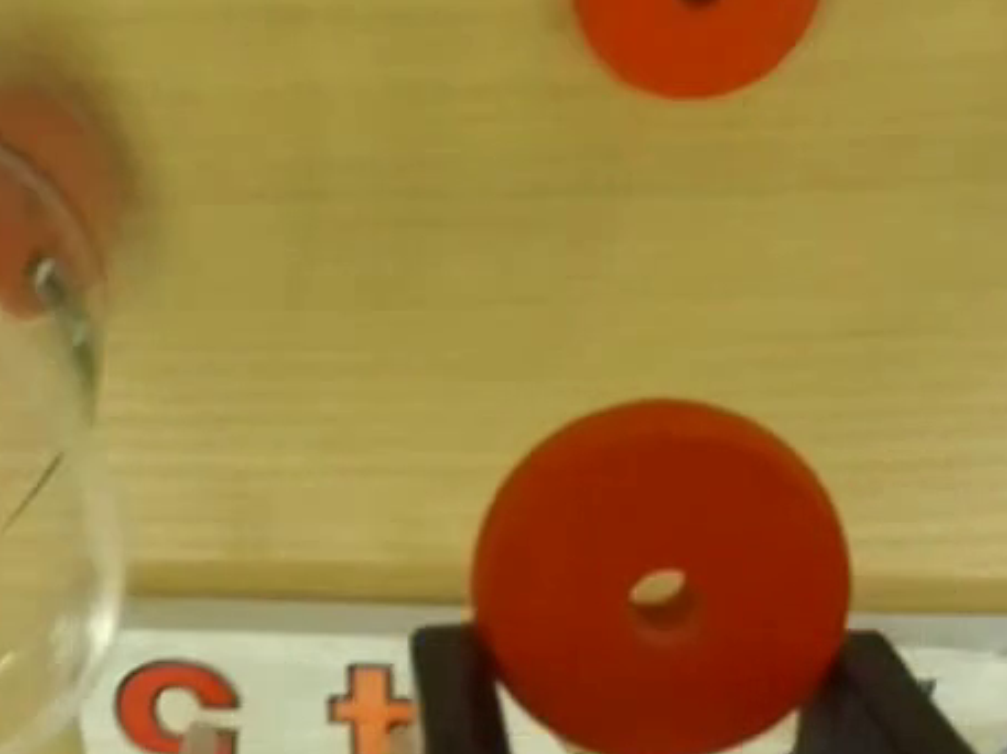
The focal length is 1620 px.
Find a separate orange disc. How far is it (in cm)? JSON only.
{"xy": [664, 574], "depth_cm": 15.9}
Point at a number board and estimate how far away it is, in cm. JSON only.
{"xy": [272, 666], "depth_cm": 32.9}
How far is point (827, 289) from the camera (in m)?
0.282
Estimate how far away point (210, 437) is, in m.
0.311
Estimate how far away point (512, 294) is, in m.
0.288
